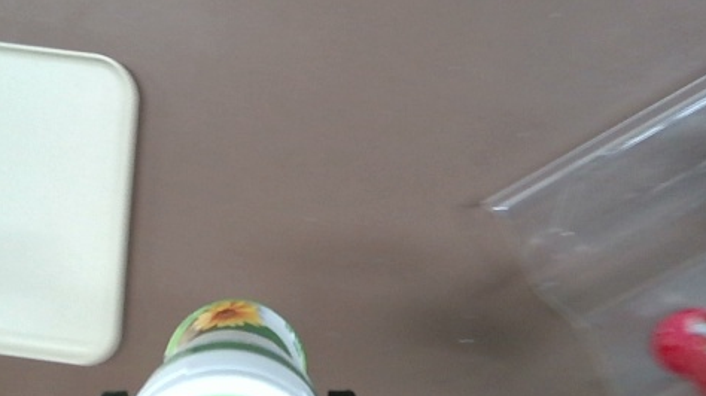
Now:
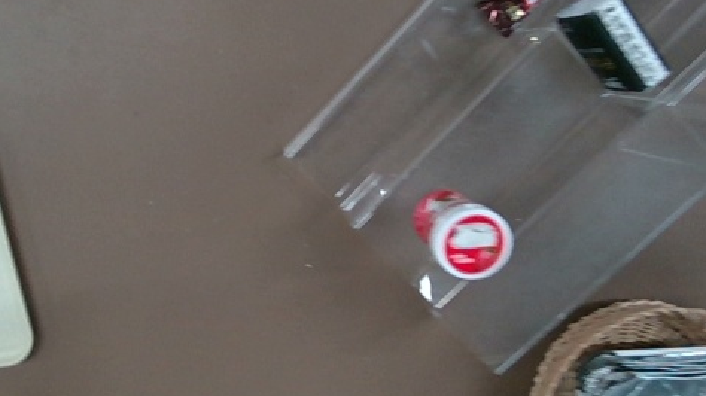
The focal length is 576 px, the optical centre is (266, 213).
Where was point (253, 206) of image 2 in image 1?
[428, 255]
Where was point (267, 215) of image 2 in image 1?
[440, 270]
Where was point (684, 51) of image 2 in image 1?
out of view
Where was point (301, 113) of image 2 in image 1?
[519, 165]
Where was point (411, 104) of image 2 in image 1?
[647, 190]
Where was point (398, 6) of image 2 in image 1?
[671, 75]
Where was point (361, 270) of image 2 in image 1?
[524, 361]
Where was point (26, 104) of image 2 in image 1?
[200, 62]
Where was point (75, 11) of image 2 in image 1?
out of view
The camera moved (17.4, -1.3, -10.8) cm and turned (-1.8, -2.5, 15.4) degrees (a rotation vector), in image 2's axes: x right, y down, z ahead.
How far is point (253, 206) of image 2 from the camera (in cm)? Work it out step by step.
Match in image 1: (428, 255)
Lens distortion: small
With the camera's turn undone = (428, 255) rotated by (1.8, 2.5, -15.4) degrees = (458, 189)
Shift in x = 458 - 253 = 205 px
Pixels from centre = 458 - 266 = 192 px
Depth = (focal length * move right - pixels from centre * move ahead) / shift = (576 * 17.4 - 192 * (-10.8)) / 205 = (10022.4 - (-2073.6)) / 205 = 12096 / 205 = 59.0 cm
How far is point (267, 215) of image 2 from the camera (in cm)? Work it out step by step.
Match in image 1: (440, 270)
Lens distortion: small
With the camera's turn undone = (440, 270) rotated by (1.8, 2.5, -15.4) degrees = (474, 200)
Shift in x = 474 - 267 = 207 px
Pixels from centre = 474 - 266 = 208 px
Depth = (focal length * move right - pixels from centre * move ahead) / shift = (576 * 17.4 - 208 * (-10.8)) / 207 = (10022.4 - (-2246.4)) / 207 = 12268.8 / 207 = 59.3 cm
